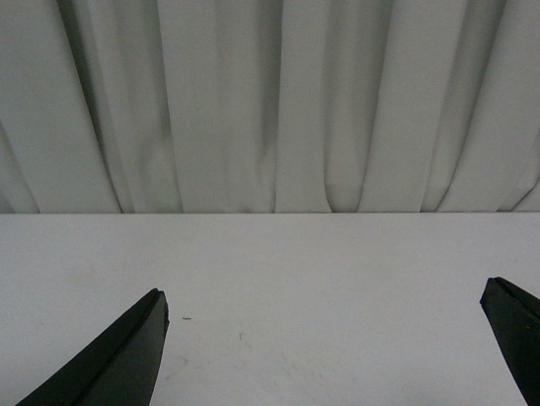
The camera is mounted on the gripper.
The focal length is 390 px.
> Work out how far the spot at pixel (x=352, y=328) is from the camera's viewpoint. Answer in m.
0.424 m.
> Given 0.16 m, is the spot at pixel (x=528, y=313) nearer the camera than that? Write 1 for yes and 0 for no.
1
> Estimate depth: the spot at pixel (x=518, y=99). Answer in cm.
Approximately 48.2 cm.
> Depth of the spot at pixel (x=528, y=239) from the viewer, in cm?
Maybe 55.5 cm.
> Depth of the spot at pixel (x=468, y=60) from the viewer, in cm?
Maybe 47.9 cm.
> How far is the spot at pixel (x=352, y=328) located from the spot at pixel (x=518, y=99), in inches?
The distance is about 13.8 in.
